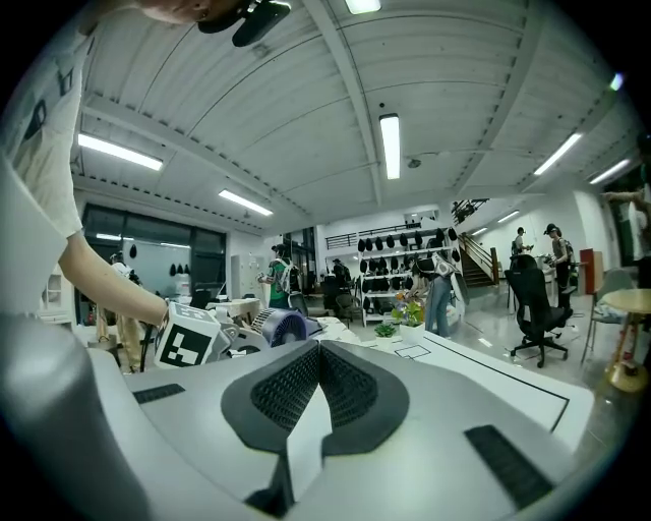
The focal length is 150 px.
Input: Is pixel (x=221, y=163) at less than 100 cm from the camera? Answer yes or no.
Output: No.
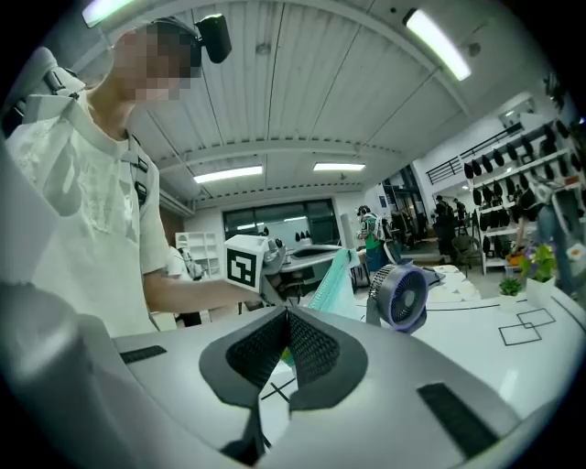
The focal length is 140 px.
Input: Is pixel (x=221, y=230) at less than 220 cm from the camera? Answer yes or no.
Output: No.
